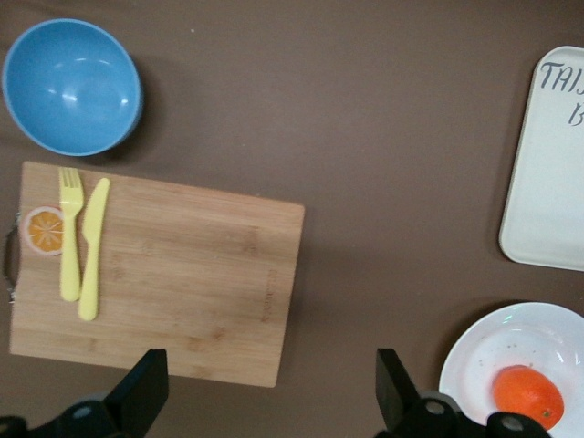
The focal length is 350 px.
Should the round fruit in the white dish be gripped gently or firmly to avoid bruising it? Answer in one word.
Gently
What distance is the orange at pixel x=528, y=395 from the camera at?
Close to 42.6 cm.
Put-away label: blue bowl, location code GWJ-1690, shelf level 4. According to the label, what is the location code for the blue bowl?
The location code for the blue bowl is GWJ-1690.
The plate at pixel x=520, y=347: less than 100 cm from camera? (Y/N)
Y
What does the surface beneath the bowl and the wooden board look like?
It is a plain, smooth brown surface.
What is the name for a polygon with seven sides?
A polygon with seven sides is called a heptagon.
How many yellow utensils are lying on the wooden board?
Two utensils
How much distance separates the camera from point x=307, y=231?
Depth: 44.1 cm.
